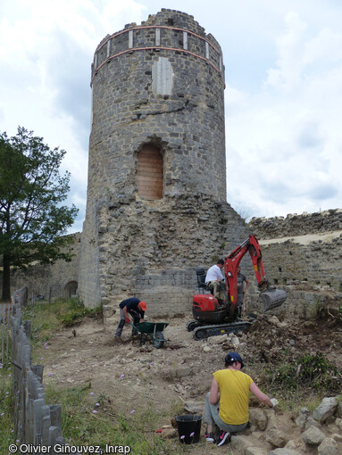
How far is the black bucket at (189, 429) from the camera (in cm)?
365.2
